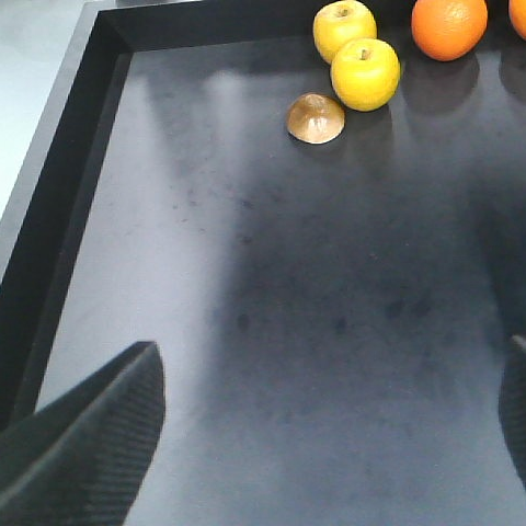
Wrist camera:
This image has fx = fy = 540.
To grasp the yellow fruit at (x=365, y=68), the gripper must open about 0.077m.
